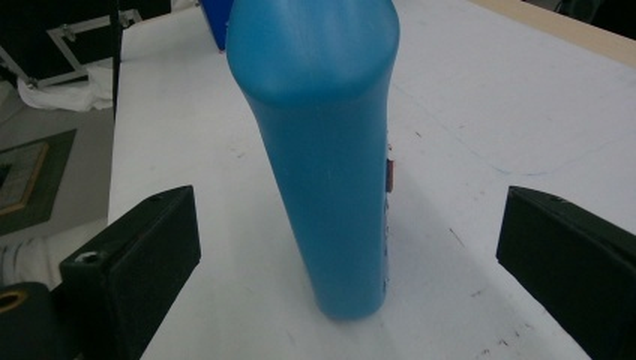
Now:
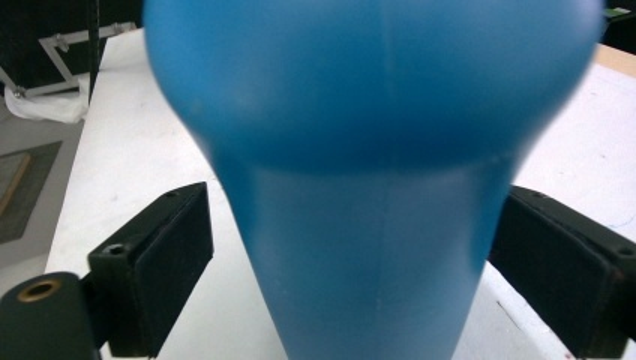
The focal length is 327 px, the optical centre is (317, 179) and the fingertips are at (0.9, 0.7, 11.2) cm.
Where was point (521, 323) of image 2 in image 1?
[465, 242]
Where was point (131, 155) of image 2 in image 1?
[160, 133]
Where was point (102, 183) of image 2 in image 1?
[141, 157]
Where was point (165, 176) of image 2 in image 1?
[190, 149]
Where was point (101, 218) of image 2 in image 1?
[144, 183]
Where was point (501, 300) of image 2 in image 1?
[453, 227]
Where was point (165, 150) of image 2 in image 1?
[188, 129]
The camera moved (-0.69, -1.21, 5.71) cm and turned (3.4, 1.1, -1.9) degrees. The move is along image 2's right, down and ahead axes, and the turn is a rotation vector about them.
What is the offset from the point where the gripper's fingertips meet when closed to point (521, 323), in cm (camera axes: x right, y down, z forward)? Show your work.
In image 1: (465, 242)
Lens distortion: small
With the camera's turn undone = (465, 242) rotated by (-3.4, -1.1, 1.9) degrees = (457, 267)
Shift in x = 457 - 521 = -64 px
Pixels from centre = 457 - 317 = 140 px
Depth = (focal length × move right - pixels from centre × move ahead) / shift = (327 × (-0.69) - 140 × 5.71) / (-64) = (-225.63 - 799.4) / (-64) = -1025.03 / (-64) = 16.0 cm
Right of the camera = (x - centre x) × depth / focal length = (521 - 317) × 16.0 / 327 = 10.0 cm
Down from the camera = (y - centre y) × depth / focal length = (323 - 179) × 16.0 / 327 = 7.0 cm
Offset = (right, down, depth) - fingertips = (10.0, 7.0, 16.0) - (0.9, 0.7, 11.2) = (9.1, 6.3, 4.8) cm
If I closed now, would that point be between the fingertips? no
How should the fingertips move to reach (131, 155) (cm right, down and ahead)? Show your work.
In image 1: (160, 133)
Lens distortion: small
With the camera's turn undone = (160, 133) rotated by (-3.4, -1.1, 1.9) degrees = (155, 147)
Shift in x = 155 - 131 = 24 px
Pixels from centre = 155 - 317 = -162 px
Depth = (focal length × move right - pixels from centre × move ahead) / shift = (327 × (-0.69) - (-162) × 5.71) / 24 = (-225.63 - (-925.02)) / 24 = 699.39 / 24 = 29.1 cm
Right of the camera ≈ -16.7 cm
Down from the camera ≈ -2.2 cm
Offset = (right, down, depth) - fingertips = (-16.7, -2.2, 29.1) - (0.9, 0.7, 11.2) = (-17.6, -2.9, 17.9) cm
If I closed now, would that point be between the fingertips? no
